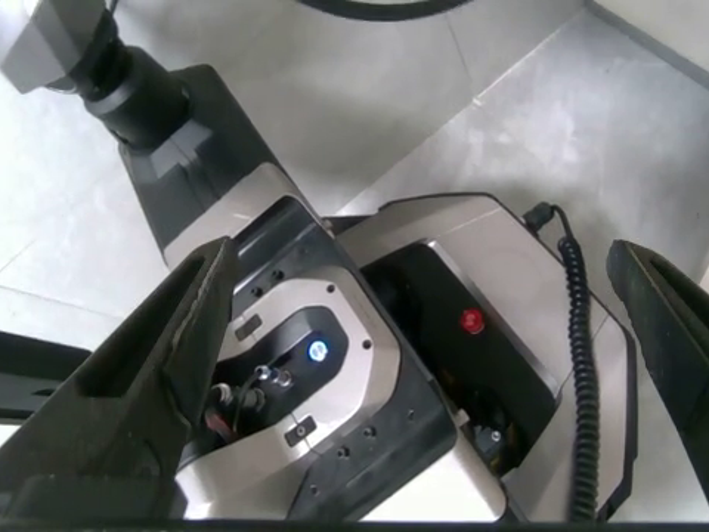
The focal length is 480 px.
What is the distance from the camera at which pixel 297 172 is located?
92.1cm

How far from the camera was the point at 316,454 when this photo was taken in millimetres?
380

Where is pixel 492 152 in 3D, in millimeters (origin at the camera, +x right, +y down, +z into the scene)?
(262, -214, 898)

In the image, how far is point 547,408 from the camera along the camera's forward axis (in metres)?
0.502

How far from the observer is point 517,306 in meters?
0.544

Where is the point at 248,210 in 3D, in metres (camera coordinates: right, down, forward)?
(-0.093, -0.049, 0.438)

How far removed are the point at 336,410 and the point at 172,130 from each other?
315mm

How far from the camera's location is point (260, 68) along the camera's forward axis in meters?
0.736

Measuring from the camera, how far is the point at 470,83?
35.69 inches

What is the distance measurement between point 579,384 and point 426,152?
0.620m

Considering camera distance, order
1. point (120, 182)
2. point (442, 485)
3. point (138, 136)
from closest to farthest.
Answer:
point (442, 485)
point (138, 136)
point (120, 182)

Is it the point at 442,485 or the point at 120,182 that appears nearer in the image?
the point at 442,485

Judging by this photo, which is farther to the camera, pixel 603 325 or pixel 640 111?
pixel 640 111

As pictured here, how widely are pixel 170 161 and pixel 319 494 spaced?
33.4 centimetres

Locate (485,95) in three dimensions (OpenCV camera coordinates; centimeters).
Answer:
(25.8, -33.6, 93.1)

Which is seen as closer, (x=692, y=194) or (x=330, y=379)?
(x=330, y=379)

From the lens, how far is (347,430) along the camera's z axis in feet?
1.239

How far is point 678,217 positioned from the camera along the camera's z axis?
0.699 metres

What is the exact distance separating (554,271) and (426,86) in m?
0.492

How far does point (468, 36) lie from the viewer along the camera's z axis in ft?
2.704

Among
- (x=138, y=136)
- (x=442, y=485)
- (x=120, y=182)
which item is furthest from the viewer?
(x=120, y=182)

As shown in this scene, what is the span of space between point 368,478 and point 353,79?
65.5cm

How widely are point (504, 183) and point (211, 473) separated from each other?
708 mm
